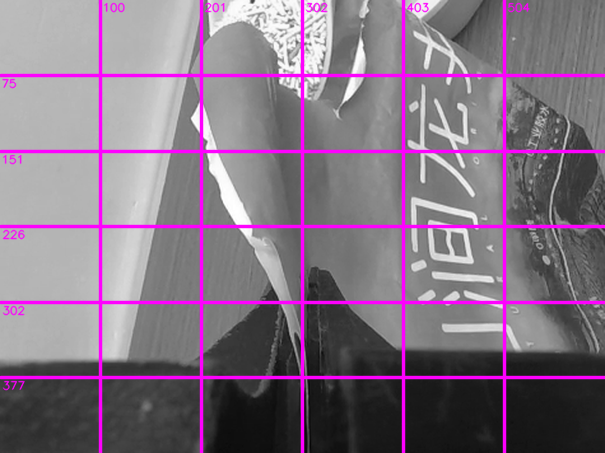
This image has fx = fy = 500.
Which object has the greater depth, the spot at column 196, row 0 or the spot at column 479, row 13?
the spot at column 196, row 0
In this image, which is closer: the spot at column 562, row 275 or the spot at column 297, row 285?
the spot at column 297, row 285
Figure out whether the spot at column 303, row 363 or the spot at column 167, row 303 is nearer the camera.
the spot at column 303, row 363
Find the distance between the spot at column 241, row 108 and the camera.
12 cm
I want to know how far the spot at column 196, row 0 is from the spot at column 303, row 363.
62 cm
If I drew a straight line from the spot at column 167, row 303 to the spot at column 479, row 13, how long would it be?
42 cm
